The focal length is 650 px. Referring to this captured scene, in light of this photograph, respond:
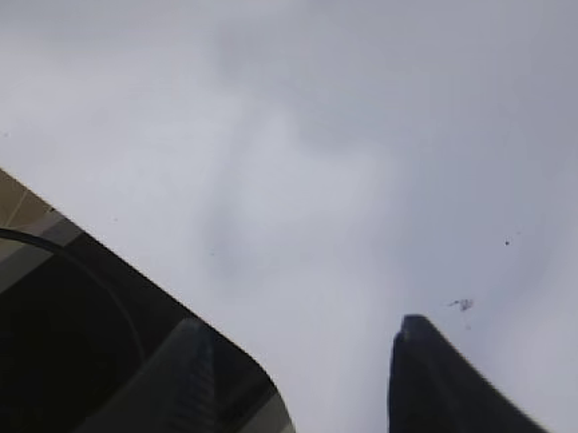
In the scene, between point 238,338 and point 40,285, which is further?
point 40,285

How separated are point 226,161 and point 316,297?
6.9cm

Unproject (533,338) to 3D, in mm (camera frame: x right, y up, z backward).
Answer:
(96, -48, -259)

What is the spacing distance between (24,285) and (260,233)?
38.6 centimetres

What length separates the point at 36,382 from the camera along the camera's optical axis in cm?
52.0

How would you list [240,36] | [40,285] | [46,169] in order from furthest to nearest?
[40,285]
[46,169]
[240,36]

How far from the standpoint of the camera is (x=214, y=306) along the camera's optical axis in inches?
11.27

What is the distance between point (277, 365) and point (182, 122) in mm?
112

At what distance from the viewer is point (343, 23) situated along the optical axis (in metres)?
0.265

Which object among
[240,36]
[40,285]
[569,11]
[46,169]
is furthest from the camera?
[40,285]

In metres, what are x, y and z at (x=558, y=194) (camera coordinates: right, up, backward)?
(0.104, 0.009, -0.252)

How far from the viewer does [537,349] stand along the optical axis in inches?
10.19

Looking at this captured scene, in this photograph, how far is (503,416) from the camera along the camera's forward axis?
0.084 meters

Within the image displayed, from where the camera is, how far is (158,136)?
286 mm

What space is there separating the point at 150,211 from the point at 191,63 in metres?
0.067

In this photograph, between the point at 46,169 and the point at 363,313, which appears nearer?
the point at 363,313

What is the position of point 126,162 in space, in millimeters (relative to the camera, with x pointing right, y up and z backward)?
(-71, 24, -290)

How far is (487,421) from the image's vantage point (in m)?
0.083

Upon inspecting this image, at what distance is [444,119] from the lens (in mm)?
259

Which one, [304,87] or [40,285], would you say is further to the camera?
[40,285]

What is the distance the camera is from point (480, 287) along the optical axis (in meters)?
0.262

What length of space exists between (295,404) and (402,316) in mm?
60

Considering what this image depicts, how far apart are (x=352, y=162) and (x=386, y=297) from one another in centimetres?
5.7
